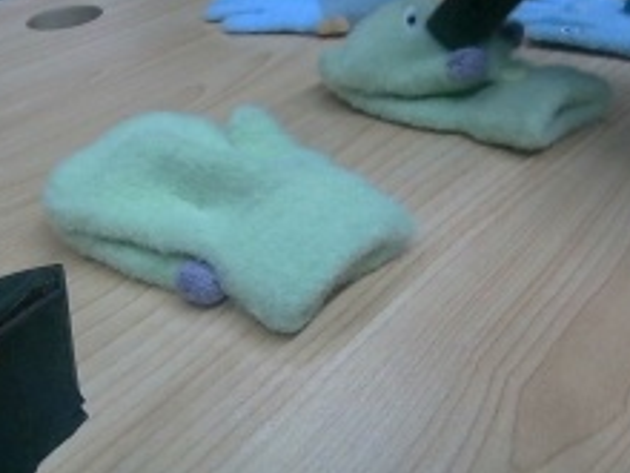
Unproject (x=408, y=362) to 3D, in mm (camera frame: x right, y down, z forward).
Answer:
(25, 34, 164)

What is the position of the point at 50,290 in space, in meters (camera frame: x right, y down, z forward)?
(-0.037, 0.008, 0.086)

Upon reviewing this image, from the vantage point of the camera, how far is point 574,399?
0.15 meters

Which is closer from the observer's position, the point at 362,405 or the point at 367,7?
the point at 362,405

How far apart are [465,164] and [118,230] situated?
0.432 ft

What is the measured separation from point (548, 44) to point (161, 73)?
20.3cm

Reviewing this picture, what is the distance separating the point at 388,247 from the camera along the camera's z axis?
19.4 cm

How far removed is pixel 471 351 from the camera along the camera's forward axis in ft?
0.54

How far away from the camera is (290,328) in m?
0.17

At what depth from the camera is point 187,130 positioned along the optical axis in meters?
0.21

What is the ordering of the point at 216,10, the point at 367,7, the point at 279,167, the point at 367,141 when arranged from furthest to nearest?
the point at 216,10 > the point at 367,7 > the point at 367,141 > the point at 279,167

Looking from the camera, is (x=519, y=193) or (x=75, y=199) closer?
(x=75, y=199)

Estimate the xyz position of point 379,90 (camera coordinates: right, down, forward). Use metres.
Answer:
(0.027, -0.062, 0.269)

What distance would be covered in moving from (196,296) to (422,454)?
79 millimetres

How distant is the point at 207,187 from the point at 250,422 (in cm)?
8.1

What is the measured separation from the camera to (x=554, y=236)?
20.5 cm

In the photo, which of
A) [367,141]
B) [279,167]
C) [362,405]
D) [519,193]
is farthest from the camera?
[367,141]

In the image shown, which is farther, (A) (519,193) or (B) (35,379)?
(A) (519,193)

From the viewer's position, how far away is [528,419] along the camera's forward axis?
14.8 centimetres

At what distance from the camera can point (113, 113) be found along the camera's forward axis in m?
0.30

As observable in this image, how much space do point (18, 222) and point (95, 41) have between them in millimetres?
190

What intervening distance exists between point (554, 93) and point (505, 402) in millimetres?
143

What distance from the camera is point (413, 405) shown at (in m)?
0.15
